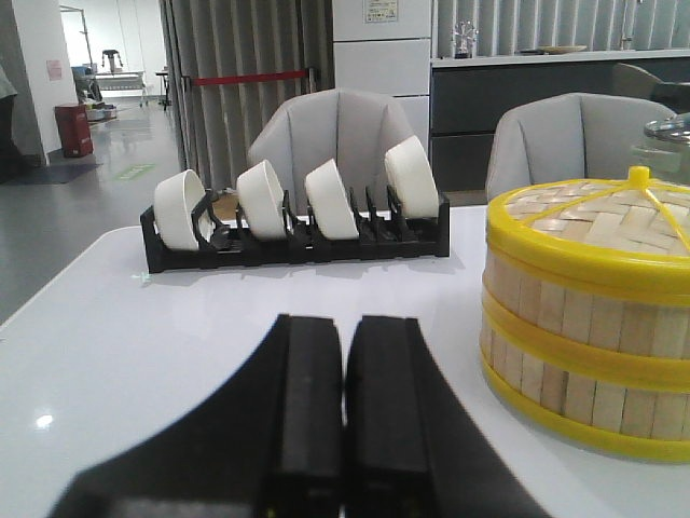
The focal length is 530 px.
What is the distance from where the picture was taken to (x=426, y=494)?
2.99 inches

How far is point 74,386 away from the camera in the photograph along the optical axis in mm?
461

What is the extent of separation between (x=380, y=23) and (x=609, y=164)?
2391mm

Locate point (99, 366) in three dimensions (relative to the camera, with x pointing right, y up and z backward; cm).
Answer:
(-22.6, -12.1, -49.0)

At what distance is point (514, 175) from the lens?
3.397 ft

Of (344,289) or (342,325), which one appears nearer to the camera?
(342,325)

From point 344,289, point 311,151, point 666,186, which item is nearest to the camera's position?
point 666,186

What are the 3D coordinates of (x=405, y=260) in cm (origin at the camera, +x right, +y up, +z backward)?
(8.1, -3.5, -71.2)

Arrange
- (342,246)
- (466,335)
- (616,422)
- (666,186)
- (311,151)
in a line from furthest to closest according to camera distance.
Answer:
(311,151), (342,246), (466,335), (666,186), (616,422)

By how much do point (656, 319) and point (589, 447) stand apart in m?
0.105

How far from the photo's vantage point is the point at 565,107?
3.676 feet

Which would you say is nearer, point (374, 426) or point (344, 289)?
point (374, 426)

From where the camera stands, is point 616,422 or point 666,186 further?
point 666,186

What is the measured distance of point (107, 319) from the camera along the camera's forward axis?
1.899ft

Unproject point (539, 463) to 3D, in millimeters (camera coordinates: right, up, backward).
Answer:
(130, -153, -357)

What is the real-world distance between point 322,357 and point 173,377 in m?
0.403

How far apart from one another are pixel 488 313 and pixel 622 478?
0.471ft

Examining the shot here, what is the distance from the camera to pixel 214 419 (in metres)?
0.082

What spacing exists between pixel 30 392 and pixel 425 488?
1.576ft

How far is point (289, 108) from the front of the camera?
154.4cm

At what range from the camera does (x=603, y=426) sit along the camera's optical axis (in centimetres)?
36.1

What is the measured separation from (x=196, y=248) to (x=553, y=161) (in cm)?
75.2

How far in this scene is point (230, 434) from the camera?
0.260 feet
